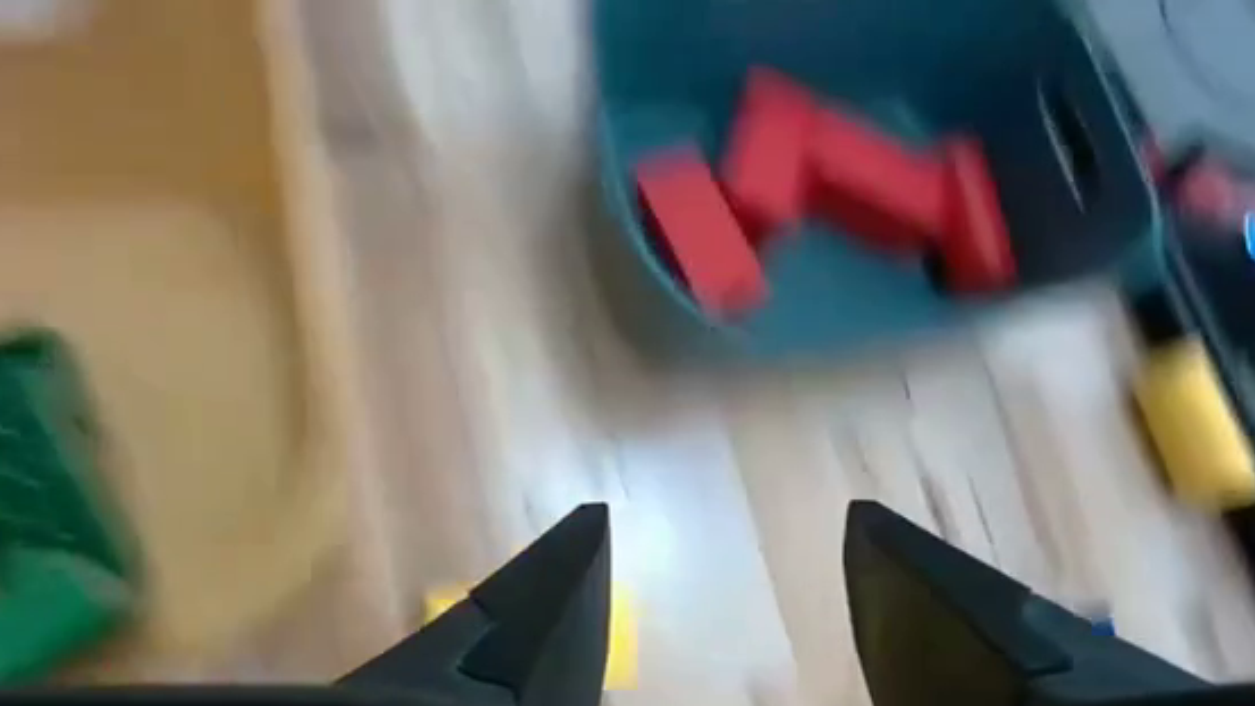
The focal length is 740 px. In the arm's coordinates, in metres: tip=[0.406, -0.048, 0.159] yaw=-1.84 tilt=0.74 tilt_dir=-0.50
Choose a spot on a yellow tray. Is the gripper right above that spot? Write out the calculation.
Yellow tray: at (121, 185)
Spot straight below the gripper: (582, 627)
Gap right in the picture ≈ -0.166 m
Gap up in the picture ≈ 0.138 m
Picture right, in the arm's axes = (cos(yaw), sin(yaw)) = (cos(-1.84), sin(-1.84)) = (-0.266, -0.964)
Picture up, in the arm's axes = (-sin(yaw), cos(yaw)) = (0.964, -0.266)
Move = gap right × picture right + gap up × picture up = -0.166 × (-0.266, -0.964) + 0.138 × (0.964, -0.266) = (0.177, 0.123) m
Target = tip + move = (0.406, -0.048) + (0.177, 0.123) = (0.583, 0.075) m
Length of the move = √(0.177² + 0.123²) = 0.216 m
Lined up (within 0.02 m)? 0.216 ≥ 0.02, so no
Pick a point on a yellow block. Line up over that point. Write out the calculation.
Yellow block: at (1206, 452)
Spot straight below the gripper: (582, 627)
Gap right in the picture ≈ 0.268 m
Gap up in the picture ≈ 0.077 m
Picture right, in the arm's axes = (cos(yaw), sin(yaw)) = (cos(-1.84), sin(-1.84)) = (-0.266, -0.964)
Picture up, in the arm's axes = (-sin(yaw), cos(yaw)) = (0.964, -0.266)
Move = gap right × picture right + gap up × picture up = 0.268 × (-0.266, -0.964) + 0.077 × (0.964, -0.266) = (0.003, -0.279) m
Target = tip + move = (0.406, -0.048) + (0.003, -0.279) = (0.409, -0.327) m
Length of the move = √(0.003² + (-0.279)²) = 0.279 m
Already lined up (within 0.02 m)? 0.279 ≥ 0.02, so no
